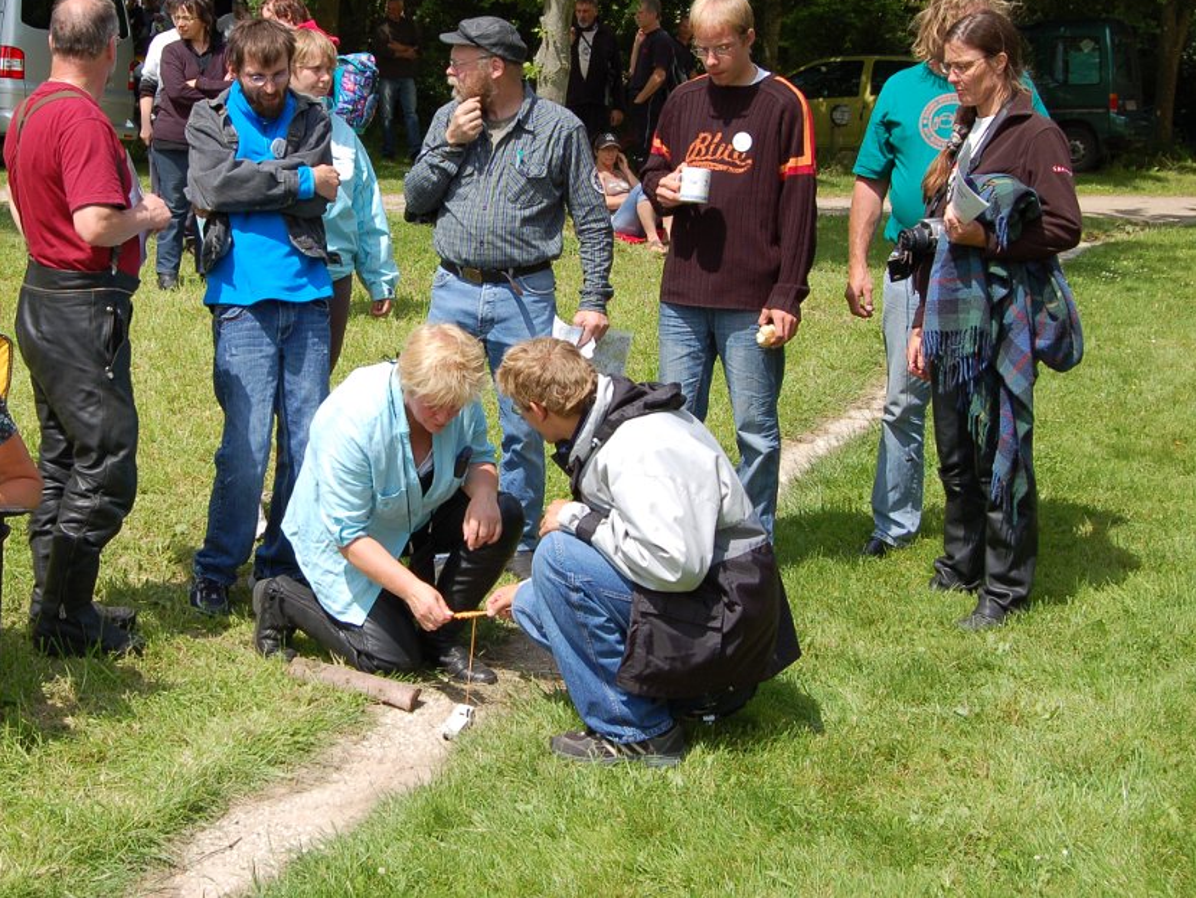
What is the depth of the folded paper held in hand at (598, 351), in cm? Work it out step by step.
Edge pixels: (550, 334), (630, 350)
Real span ≈ 27.0 cm
Span in pixels = √((630 − 550)² + (350 − 334)²) = 82 px
Focal length ≈ 1550 px
Depth = focal length × real span / span in pixels = 1550 × 27.0 / 82 = 510.4 cm
